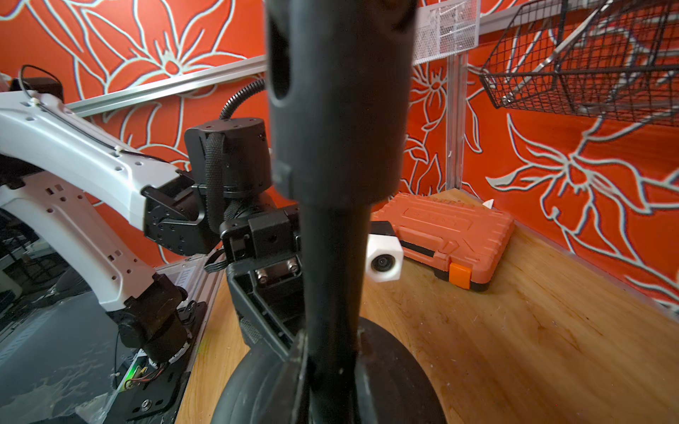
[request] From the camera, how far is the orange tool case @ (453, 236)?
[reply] Roughly 47.1 cm
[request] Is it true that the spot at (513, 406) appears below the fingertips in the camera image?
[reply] Yes
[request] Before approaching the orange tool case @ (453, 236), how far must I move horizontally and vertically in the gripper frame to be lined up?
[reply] 23.8 cm right / 17.1 cm down
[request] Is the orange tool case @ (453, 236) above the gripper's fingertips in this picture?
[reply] Yes
